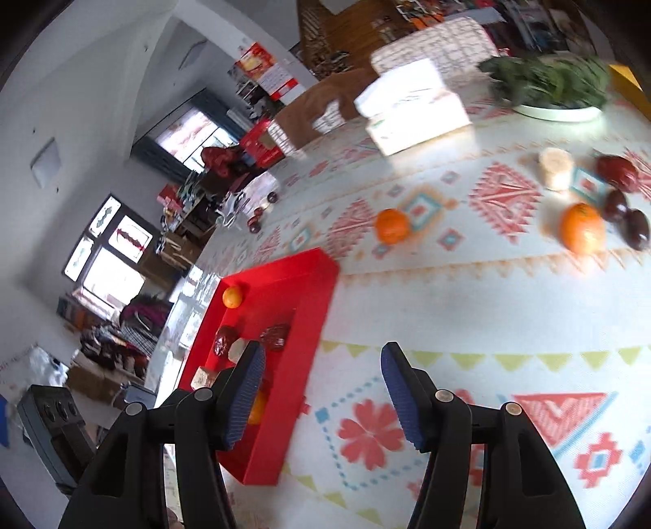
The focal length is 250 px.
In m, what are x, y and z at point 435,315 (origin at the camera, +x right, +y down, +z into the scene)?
(0.084, 0.025, 0.169)

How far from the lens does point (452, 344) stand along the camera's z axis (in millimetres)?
148

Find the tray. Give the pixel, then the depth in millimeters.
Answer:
(309, 309), 227 millimeters

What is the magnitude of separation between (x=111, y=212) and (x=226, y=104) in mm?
4397

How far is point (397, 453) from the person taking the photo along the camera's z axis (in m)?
0.130

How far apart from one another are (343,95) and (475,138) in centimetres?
63.7

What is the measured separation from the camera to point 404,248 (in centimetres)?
22.4

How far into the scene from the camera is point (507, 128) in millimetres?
198

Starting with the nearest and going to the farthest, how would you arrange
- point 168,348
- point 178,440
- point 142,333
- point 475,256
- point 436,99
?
point 178,440, point 475,256, point 436,99, point 168,348, point 142,333

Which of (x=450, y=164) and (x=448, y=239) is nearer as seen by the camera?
(x=448, y=239)

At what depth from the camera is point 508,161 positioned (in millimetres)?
181

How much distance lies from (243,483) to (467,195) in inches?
12.64

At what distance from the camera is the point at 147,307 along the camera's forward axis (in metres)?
1.103

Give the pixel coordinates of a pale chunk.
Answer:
(554, 167)

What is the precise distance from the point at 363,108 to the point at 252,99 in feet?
9.436

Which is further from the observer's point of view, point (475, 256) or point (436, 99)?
point (436, 99)

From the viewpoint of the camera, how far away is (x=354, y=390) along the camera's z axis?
18.0cm

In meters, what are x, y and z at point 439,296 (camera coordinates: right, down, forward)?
(0.090, 0.011, 0.174)

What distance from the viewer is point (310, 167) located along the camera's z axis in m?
0.532
